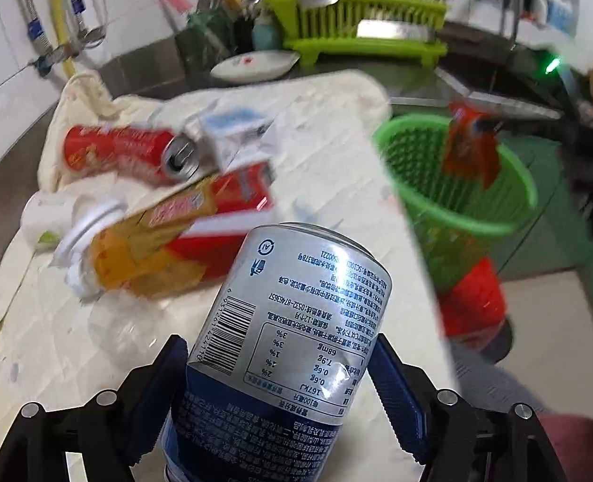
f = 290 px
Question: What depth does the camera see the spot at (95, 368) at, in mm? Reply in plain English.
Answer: Estimated at 178 mm.

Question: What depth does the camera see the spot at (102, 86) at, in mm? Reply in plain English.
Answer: Estimated at 389 mm.

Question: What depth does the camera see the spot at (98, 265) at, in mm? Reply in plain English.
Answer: Estimated at 172 mm.

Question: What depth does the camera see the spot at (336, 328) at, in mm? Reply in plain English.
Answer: Estimated at 92 mm.

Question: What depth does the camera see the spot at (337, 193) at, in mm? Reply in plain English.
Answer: Estimated at 278 mm.

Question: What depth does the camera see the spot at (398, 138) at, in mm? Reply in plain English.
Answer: Estimated at 459 mm.

